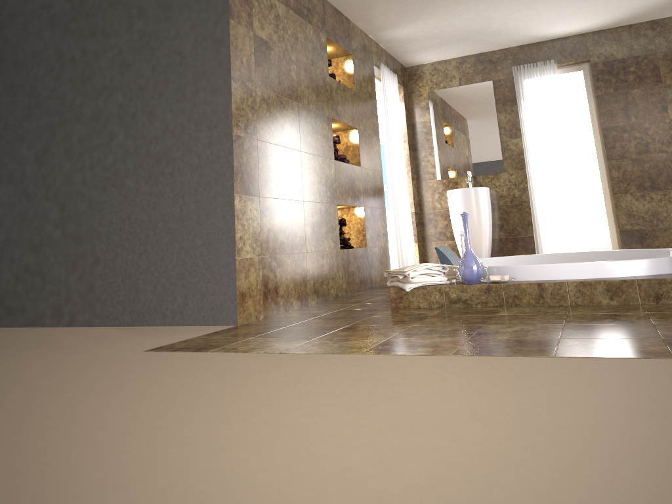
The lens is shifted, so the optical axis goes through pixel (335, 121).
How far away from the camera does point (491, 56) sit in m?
6.64

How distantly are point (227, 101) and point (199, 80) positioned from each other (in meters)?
0.26

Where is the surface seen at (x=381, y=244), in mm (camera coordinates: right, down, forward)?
(429, 1156, 5336)

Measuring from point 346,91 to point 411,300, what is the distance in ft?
7.24

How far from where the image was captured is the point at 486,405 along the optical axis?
133 cm

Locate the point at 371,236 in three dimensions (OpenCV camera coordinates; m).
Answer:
(0.32, 1.04, 5.13)

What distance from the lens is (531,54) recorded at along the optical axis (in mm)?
6449

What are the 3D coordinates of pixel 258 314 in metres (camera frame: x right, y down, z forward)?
(-0.45, 1.12, 3.29)

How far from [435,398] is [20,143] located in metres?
3.68

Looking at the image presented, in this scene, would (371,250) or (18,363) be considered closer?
(18,363)

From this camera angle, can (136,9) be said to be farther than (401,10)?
No

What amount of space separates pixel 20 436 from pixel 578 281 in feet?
8.61

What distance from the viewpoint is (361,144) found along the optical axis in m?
5.25

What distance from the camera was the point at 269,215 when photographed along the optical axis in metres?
3.56

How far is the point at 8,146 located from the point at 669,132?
5983mm

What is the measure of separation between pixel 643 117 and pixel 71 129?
5.38 metres

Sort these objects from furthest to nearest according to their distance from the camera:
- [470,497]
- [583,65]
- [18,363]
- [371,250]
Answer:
[583,65], [371,250], [18,363], [470,497]

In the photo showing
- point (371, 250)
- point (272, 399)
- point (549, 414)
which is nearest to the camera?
point (549, 414)

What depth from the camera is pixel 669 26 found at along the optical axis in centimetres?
592

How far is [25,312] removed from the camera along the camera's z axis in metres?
3.75

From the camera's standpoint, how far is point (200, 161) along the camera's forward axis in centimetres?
338

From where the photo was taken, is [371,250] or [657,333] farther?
[371,250]

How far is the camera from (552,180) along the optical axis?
6.10m
